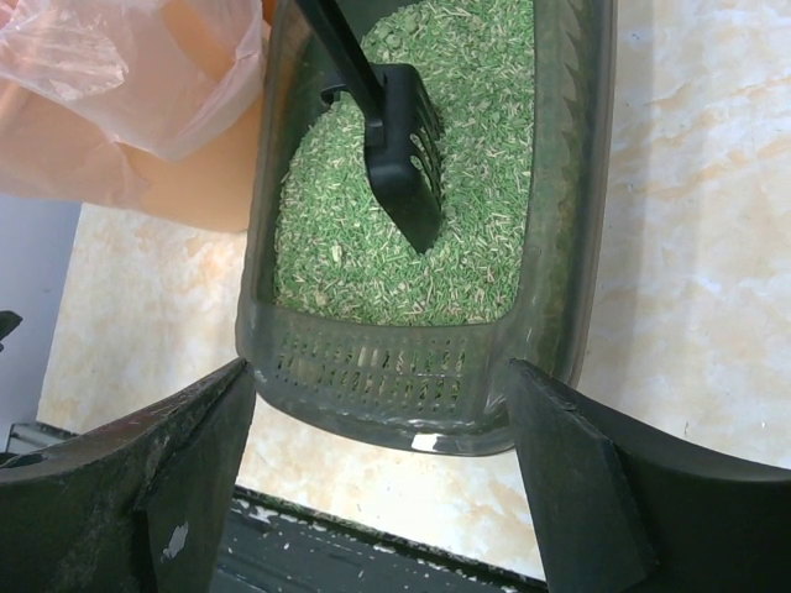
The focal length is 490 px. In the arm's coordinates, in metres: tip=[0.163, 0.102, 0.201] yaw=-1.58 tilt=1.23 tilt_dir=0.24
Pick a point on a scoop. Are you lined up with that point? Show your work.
Scoop: at (388, 92)
Going straight down, the gripper lands at: (557, 402)
Error right in the picture ≈ -0.054 m
Error up in the picture ≈ 0.177 m
Picture right, in the arm's axes = (cos(yaw), sin(yaw)) = (cos(-1.58), sin(-1.58)) = (-0.009, -1.000)
Picture up, in the arm's axes = (-sin(yaw), cos(yaw)) = (1.000, -0.009)
Move = error right · picture right + error up · picture up = -0.054 · (-0.009, -1.000) + 0.177 · (1.000, -0.009) = (0.177, 0.052) m
Goal = tip + move = (0.163, 0.102) + (0.177, 0.052) = (0.340, 0.154) m
Length of the move = √(0.177² + 0.052²) = 0.184 m
Lined up (within 0.02 m)? 0.184 ≥ 0.02, so no
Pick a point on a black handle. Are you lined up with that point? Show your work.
Black handle: at (361, 83)
Going straight down, the gripper lands at: (557, 402)
Error right in the picture ≈ -0.049 m
Error up in the picture ≈ 0.160 m
Picture right, in the arm's axes = (cos(yaw), sin(yaw)) = (cos(-1.58), sin(-1.58)) = (-0.009, -1.000)
Picture up, in the arm's axes = (-sin(yaw), cos(yaw)) = (1.000, -0.009)
Move = error right · picture right + error up · picture up = -0.049 · (-0.009, -1.000) + 0.160 · (1.000, -0.009) = (0.160, 0.048) m
Goal = tip + move = (0.163, 0.102) + (0.160, 0.048) = (0.323, 0.150) m
Length of the move = √(0.160² + 0.048²) = 0.167 m
Lined up (within 0.02 m)? 0.167 ≥ 0.02, so no
